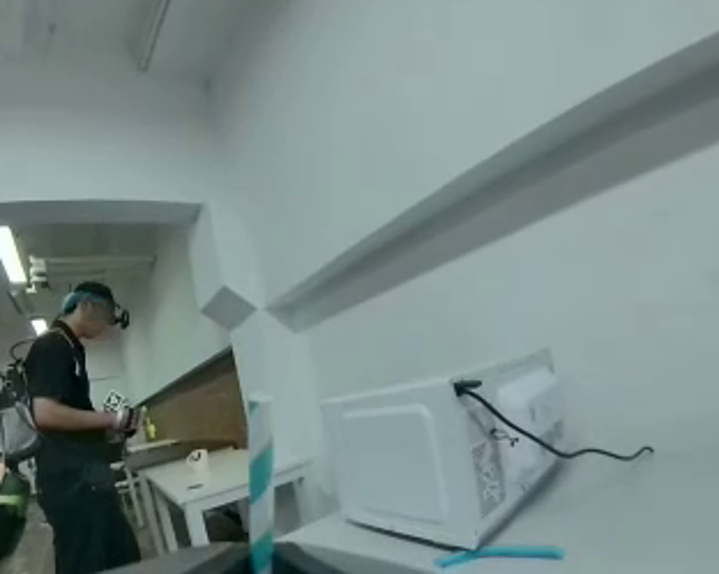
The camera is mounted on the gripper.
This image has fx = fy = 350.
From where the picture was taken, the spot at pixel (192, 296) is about 2.534 meters away.
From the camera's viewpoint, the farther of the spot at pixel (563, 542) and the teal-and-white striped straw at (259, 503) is the spot at pixel (563, 542).
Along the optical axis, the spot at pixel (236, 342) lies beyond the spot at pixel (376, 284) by 0.452 meters.
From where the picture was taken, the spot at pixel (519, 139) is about 0.831 meters away.
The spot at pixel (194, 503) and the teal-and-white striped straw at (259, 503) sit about 1.143 meters from each other.
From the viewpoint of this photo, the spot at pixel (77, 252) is 3.181 meters away.
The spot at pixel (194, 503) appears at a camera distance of 0.892 meters.
